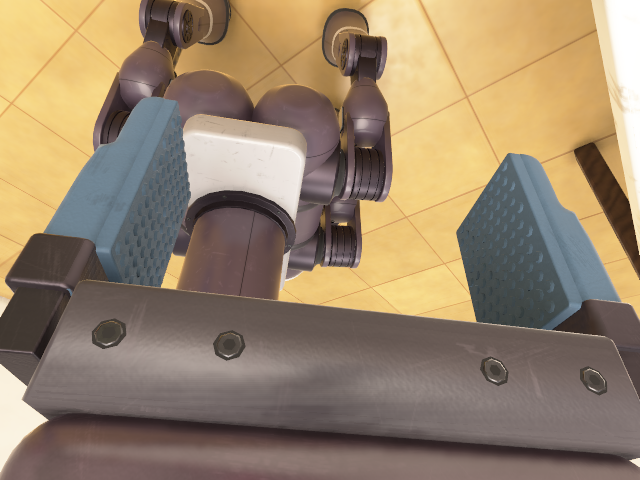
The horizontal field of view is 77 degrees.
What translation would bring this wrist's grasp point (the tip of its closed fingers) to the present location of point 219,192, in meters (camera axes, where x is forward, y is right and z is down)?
(0.525, -0.168, -0.056)

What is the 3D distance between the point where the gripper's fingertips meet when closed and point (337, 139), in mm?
569

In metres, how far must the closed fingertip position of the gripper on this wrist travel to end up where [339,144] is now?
0.578

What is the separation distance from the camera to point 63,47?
1.096 m

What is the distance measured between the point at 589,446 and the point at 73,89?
1450 mm

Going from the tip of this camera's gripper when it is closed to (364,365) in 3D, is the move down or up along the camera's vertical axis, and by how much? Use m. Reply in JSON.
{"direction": "down", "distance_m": 0.040}

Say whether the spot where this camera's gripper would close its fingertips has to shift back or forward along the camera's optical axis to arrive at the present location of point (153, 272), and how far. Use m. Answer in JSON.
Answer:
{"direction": "back", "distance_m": 0.022}

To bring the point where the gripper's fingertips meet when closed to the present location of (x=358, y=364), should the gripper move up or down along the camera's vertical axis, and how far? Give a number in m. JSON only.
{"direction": "down", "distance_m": 0.040}

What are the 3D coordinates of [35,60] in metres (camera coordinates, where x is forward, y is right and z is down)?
(1.128, -0.792, -0.500)

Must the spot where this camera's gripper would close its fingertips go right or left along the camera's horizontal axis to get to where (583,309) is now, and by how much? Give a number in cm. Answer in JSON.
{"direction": "right", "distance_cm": 5.1}

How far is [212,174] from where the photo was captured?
0.629 m

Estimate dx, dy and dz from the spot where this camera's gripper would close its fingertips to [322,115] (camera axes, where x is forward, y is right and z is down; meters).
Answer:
(0.510, -0.002, -0.176)

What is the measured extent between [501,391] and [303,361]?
3.2cm

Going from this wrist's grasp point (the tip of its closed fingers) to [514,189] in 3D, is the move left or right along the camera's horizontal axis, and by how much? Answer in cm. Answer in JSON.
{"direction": "right", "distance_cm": 4.9}

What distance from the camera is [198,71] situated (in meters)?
0.640

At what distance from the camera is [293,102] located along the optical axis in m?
0.630

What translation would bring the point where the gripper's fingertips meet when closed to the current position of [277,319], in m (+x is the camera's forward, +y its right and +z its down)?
(-0.063, -0.013, 0.034)

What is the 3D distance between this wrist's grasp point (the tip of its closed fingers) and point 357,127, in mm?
626

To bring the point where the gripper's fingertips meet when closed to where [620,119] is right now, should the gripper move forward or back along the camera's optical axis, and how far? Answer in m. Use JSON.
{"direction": "forward", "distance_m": 0.278}

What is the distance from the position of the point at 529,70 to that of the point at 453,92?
0.655 feet
